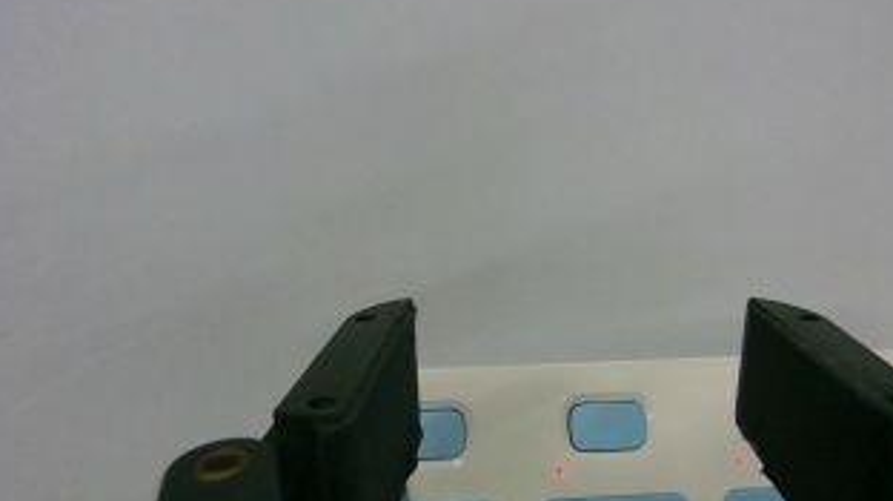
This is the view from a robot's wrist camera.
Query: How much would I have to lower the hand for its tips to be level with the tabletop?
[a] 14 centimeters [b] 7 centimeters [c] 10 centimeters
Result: b
